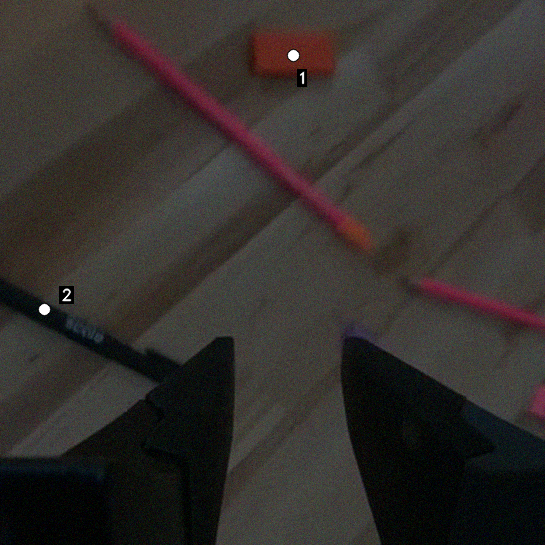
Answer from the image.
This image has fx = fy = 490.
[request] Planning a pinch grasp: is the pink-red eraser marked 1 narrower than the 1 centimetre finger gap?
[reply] Nope
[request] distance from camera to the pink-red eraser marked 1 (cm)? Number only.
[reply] 25.4
